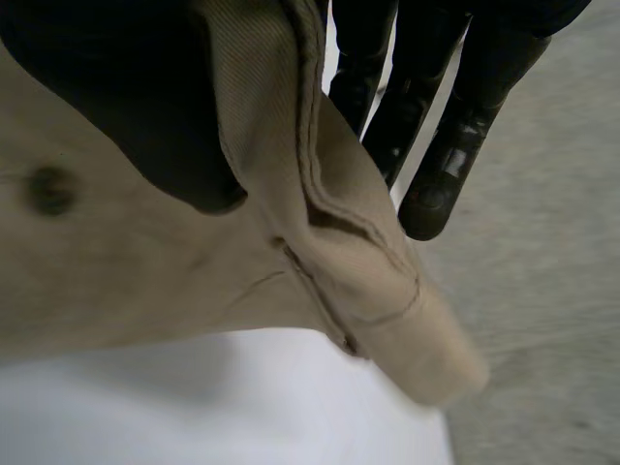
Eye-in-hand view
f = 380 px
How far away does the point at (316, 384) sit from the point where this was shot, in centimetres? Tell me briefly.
The point at (316, 384) appears at a camera distance of 29.0 centimetres.

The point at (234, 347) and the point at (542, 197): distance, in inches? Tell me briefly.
Measured point to point, the point at (234, 347) and the point at (542, 197) are 19.8 inches apart.

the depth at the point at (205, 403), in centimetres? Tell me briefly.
The point at (205, 403) lies at roughly 20.6 centimetres from the camera.

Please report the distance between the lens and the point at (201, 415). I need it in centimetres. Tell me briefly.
From where the picture was taken, the point at (201, 415) is about 20.1 centimetres away.

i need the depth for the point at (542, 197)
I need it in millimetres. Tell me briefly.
Seen from the camera, the point at (542, 197) lies at a depth of 540 millimetres.

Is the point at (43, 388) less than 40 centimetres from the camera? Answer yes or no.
Yes

